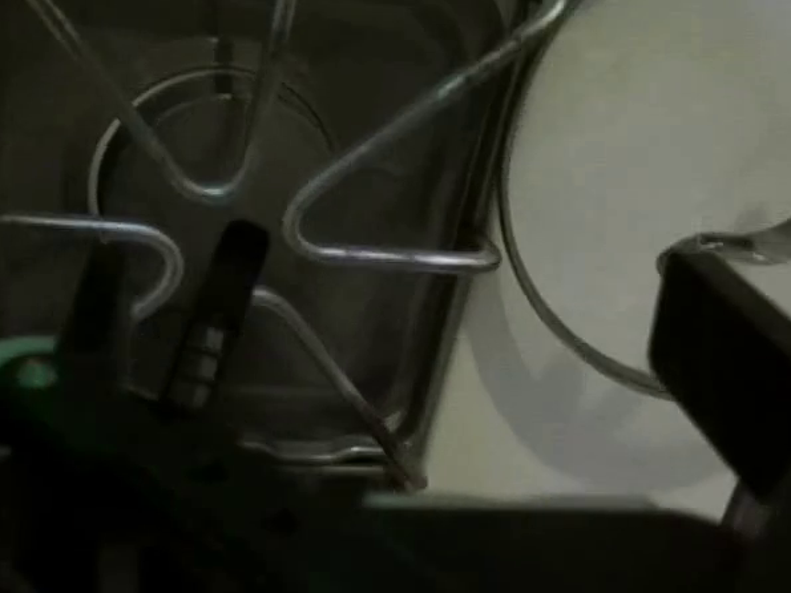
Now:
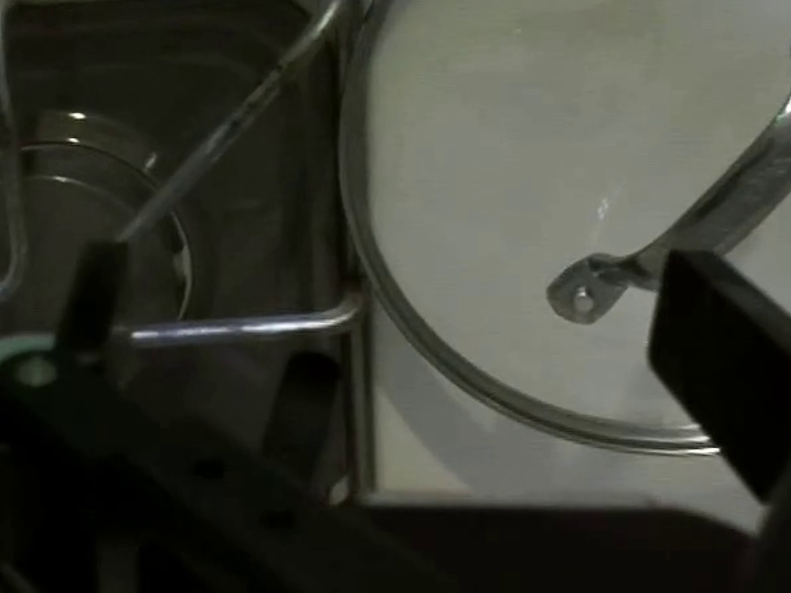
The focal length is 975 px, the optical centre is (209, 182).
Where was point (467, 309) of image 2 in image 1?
[549, 274]
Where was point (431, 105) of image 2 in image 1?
[572, 98]
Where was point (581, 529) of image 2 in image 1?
on the gripper
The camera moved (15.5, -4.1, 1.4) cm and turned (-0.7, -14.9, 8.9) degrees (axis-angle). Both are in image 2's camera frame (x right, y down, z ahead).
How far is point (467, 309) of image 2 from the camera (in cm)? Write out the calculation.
In image 1: (549, 274)
Lens distortion: small
Corrected for the turn = (549, 274) rotated by (0.7, 14.9, -8.9) degrees = (880, 191)
Shift in x = 880 - 467 = 413 px
Pixels from centre = 880 - 209 = 671 px
Depth = (focal length · move right - pixels from centre · move ahead) / shift = (975 · 15.5 - 671 · 1.4) / 413 = (15112.5 - 939.4) / 413 = 14173.1 / 413 = 34.3 cm
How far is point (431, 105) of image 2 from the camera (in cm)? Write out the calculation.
In image 1: (572, 98)
Lens distortion: small
Corrected for the turn = (572, 98) rotated by (0.7, 14.9, -8.9) degrees = (877, -12)
Shift in x = 877 - 431 = 446 px
Pixels from centre = 877 - 209 = 668 px
Depth = (focal length · move right - pixels from centre · move ahead) / shift = (975 · 15.5 - 668 · 1.4) / 446 = (15112.5 - 935.2) / 446 = 14177.3 / 446 = 31.8 cm
